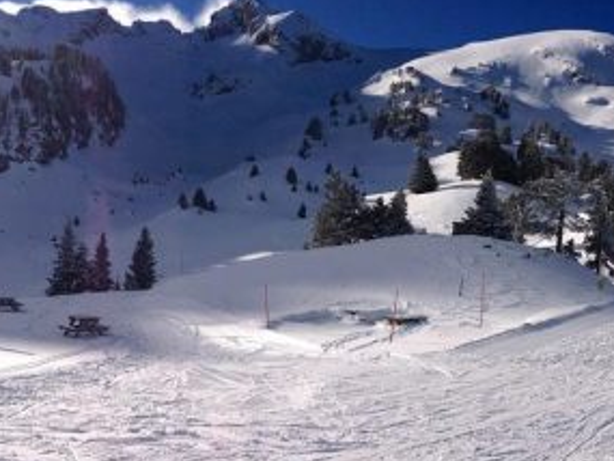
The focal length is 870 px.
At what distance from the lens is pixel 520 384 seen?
75.6 ft

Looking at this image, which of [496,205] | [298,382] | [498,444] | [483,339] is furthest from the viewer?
[496,205]

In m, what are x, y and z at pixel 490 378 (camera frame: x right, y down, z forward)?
(5.19, 4.18, 24.32)

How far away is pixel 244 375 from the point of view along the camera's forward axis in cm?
2429

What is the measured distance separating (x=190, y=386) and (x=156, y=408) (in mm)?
3465

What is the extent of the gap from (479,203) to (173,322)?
42.0 meters

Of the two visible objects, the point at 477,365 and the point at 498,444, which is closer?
the point at 498,444

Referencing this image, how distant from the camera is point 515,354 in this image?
29855 mm

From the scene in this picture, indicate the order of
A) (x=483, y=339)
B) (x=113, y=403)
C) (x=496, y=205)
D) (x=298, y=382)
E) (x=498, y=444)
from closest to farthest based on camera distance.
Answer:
(x=498, y=444), (x=113, y=403), (x=298, y=382), (x=483, y=339), (x=496, y=205)

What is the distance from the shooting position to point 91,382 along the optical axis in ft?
74.3

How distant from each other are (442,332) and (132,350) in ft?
39.5

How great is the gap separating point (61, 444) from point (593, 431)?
9743 mm

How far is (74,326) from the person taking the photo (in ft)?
115

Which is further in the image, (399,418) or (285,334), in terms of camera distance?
(285,334)

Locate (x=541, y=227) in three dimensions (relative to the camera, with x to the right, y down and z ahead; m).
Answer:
(20.44, -0.25, 74.08)

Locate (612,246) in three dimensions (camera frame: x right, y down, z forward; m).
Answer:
(25.19, 1.37, 69.59)

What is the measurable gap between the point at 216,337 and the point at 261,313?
6.18 meters

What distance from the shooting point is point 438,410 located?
1890 cm

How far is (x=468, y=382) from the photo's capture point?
23399 mm

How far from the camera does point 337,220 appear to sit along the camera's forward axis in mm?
74451

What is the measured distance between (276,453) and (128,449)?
2360 mm

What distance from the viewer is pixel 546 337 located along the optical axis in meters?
33.4

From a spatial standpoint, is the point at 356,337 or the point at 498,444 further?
the point at 356,337
